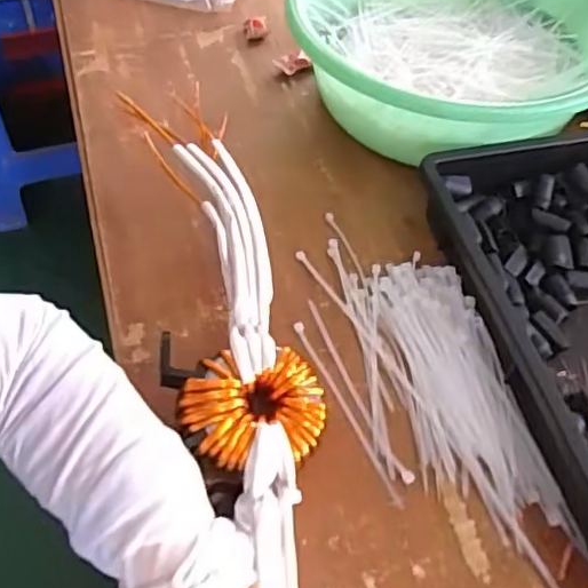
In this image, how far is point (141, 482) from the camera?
1.085ft

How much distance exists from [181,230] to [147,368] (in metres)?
0.131

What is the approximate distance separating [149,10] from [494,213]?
0.480 m

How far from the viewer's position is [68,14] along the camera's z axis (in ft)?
2.352

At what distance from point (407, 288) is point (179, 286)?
180mm

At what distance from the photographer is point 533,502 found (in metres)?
0.435

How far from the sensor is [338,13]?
0.631 meters

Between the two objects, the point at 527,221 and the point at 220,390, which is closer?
the point at 220,390

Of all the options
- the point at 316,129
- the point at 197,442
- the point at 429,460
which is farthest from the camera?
the point at 316,129

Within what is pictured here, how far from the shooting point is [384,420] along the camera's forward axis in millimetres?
466

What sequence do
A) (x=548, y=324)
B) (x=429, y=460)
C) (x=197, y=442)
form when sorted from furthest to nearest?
(x=548, y=324), (x=429, y=460), (x=197, y=442)

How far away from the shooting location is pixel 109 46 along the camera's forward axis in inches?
26.60

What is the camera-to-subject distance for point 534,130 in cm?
53.8

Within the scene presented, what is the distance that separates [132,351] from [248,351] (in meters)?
0.104

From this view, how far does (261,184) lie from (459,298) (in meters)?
0.207

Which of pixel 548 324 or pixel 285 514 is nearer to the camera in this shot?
pixel 285 514

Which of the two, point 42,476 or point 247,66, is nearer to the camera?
point 42,476

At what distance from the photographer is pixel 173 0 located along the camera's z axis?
0.725 m

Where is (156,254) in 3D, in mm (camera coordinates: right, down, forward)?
(-117, -35, 535)

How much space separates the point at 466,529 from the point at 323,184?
296 millimetres

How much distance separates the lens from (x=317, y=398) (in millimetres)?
425

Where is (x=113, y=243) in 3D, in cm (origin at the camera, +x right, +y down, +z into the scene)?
(-15.5, -4.5, 54.1)

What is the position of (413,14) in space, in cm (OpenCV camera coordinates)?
(12.4, -29.2, 63.9)
